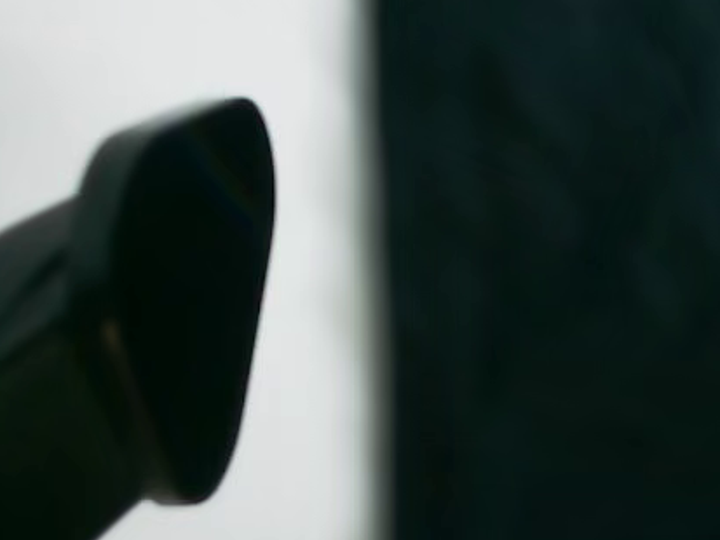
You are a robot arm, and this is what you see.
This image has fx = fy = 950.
**Question:** How far is the surface at [93, 410] located from the surface at [131, 464]?
**Answer:** 0.008 meters

**Question:** What's the camera depth reading for the surface at [570, 169]?
**Answer:** 0.181 meters

**Question:** Distance of the surface at [93, 410] from the lens?
**Answer:** 0.085 meters

**Question:** Is the surface at [569, 422] farther from the camera than the surface at [131, 464], or is it the other way around?
**Answer:** the surface at [569, 422]

**Question:** Say whether the surface at [604, 136] is located less than 0.1 meters from the camera that shot this. Write 1 for yes and 0 for no.
**Answer:** 0

**Question:** Tell me the distance from the viewpoint to the surface at [640, 396].
**Answer:** 0.183 meters

**Question:** Is the surface at [461, 152] out past 0.28 meters from the camera? Write 1 for yes and 0 for no.
**Answer:** 0

